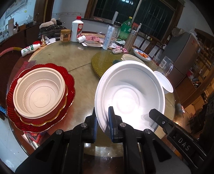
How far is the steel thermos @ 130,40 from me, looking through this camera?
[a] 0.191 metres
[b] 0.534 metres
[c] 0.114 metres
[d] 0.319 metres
[b] 0.534 metres
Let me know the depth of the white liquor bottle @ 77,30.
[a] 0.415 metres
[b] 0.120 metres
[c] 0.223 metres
[a] 0.415 metres
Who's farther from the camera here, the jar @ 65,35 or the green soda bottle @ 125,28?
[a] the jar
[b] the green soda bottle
[b] the green soda bottle
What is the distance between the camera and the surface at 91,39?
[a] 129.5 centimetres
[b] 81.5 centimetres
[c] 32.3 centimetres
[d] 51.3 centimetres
[d] 51.3 centimetres
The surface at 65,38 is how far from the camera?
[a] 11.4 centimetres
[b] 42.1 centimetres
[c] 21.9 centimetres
[b] 42.1 centimetres
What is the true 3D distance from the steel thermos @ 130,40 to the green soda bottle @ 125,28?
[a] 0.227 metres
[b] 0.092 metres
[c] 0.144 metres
[a] 0.227 metres
